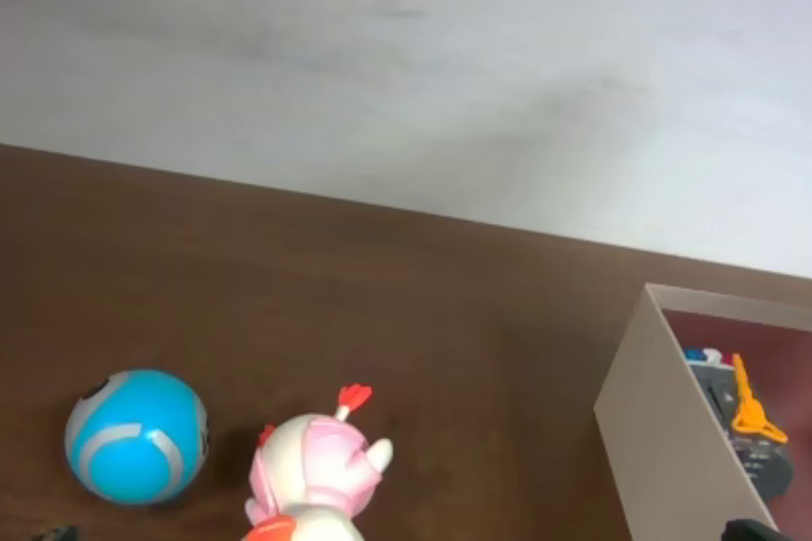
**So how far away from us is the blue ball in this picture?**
Approx. 266 mm.

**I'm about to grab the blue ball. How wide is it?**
Approx. 56 mm.

